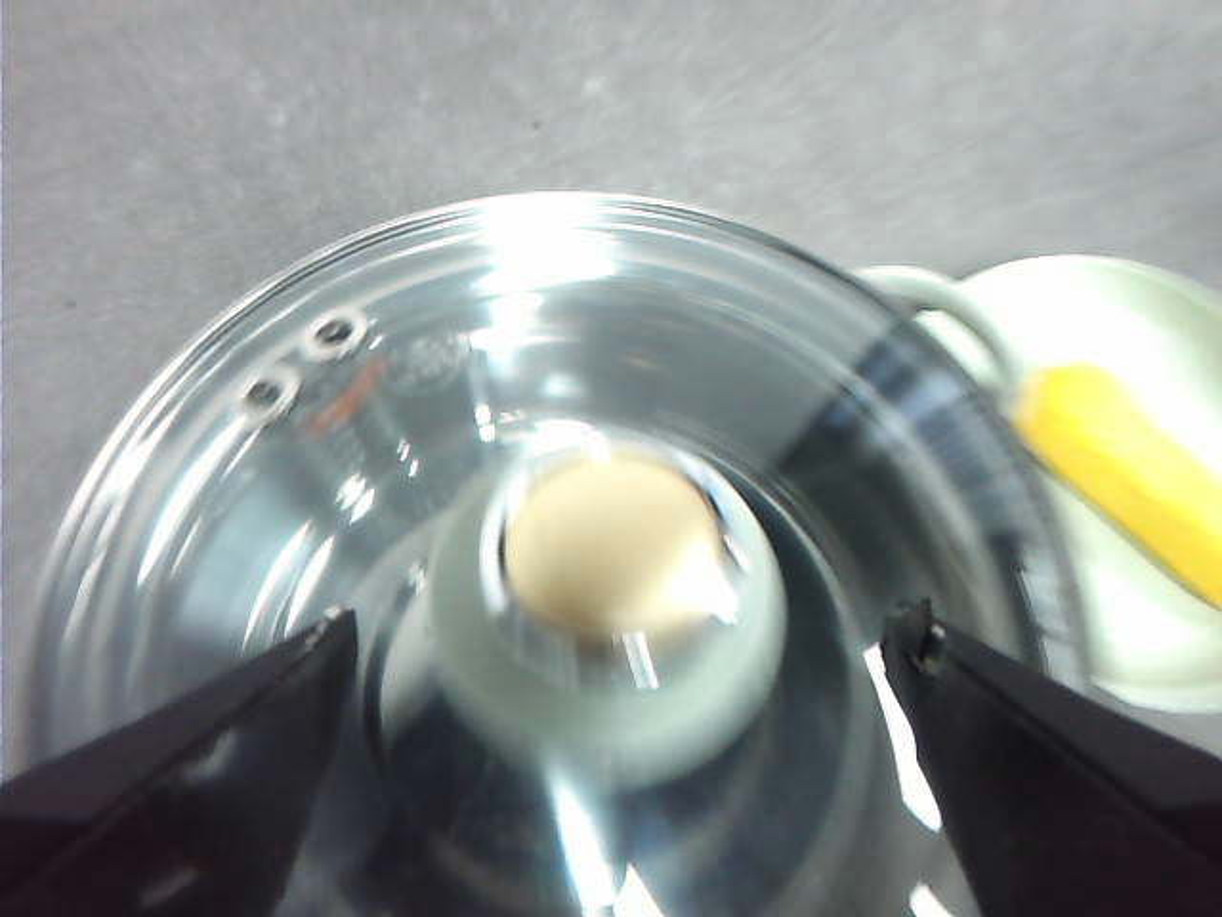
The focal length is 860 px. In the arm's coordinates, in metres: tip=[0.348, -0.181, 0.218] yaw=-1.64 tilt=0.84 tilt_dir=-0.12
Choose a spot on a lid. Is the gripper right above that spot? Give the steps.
Lid: at (621, 469)
Where the gripper would land: (619, 660)
Error right in the image: about 0.000 m
Error up in the image: about 0.033 m
Image right, in the arm's axes = (cos(yaw), sin(yaw)) = (cos(-1.64), sin(-1.64)) = (-0.069, -0.998)
Image up, in the arm's axes = (-sin(yaw), cos(yaw)) = (0.998, -0.069)
Move = error right * image right + error up * image up = 0.000 * (-0.069, -0.998) + 0.033 * (0.998, -0.069) = (0.033, -0.002) m
Goal = tip + move = (0.348, -0.181) + (0.033, -0.002) = (0.381, -0.183) m
Length of the move = sqrt(0.033^2 + (-0.002)^2) = 0.033 m
Lined up (within 0.02 m)? 0.033 >= 0.02, so no
